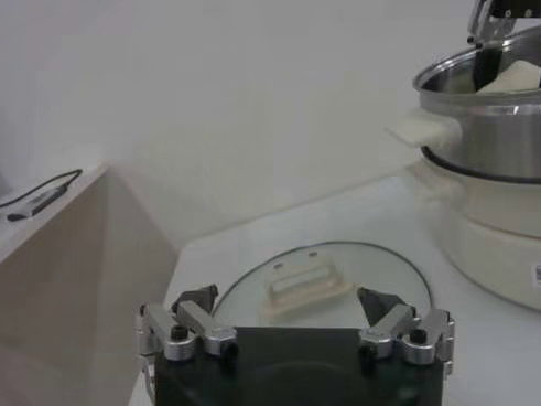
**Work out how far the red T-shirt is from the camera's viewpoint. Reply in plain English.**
I'd need a view that shows the red T-shirt, and this one doesn't.

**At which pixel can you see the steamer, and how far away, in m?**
column 538, row 121, 0.256 m

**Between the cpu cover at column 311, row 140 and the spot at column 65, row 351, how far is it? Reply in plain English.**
I don't see any cpu cover in this image.

